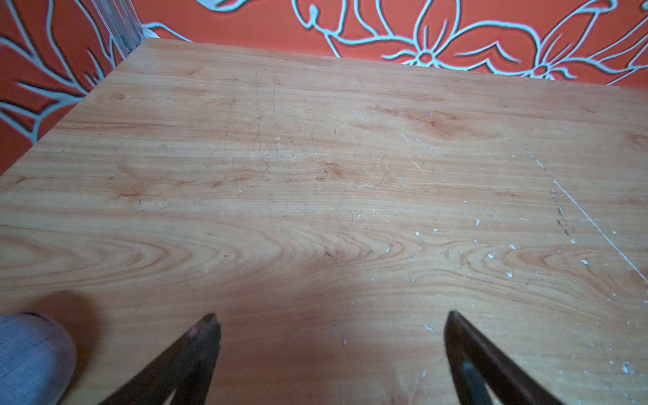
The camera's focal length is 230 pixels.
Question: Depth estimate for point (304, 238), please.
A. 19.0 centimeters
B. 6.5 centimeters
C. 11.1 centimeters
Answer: A.

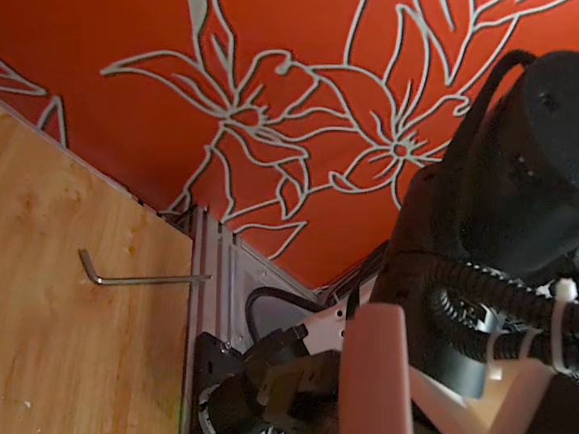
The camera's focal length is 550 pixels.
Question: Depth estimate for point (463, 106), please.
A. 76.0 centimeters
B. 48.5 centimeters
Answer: A.

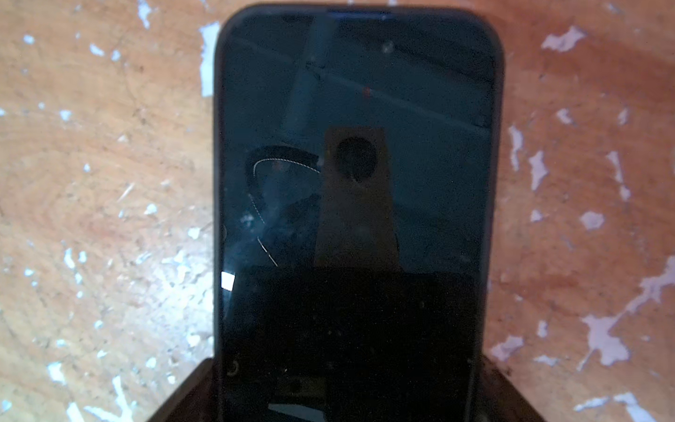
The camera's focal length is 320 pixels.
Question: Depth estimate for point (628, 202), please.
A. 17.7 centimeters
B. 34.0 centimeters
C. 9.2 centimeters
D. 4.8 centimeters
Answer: C.

